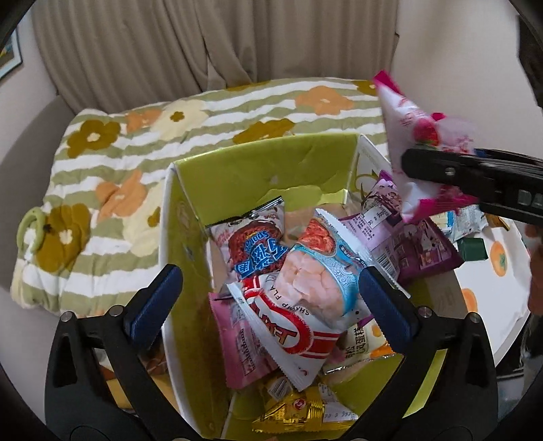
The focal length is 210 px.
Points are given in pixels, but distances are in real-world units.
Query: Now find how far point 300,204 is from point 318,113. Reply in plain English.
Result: distance from point 318,113 to point 300,204 is roughly 26.8 inches
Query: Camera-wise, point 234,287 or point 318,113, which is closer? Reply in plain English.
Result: Between point 234,287 and point 318,113, the lens is nearest to point 234,287.
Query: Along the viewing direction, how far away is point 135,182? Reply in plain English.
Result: From the lens, point 135,182 is about 25.9 inches away.
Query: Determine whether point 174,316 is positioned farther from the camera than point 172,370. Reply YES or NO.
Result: YES
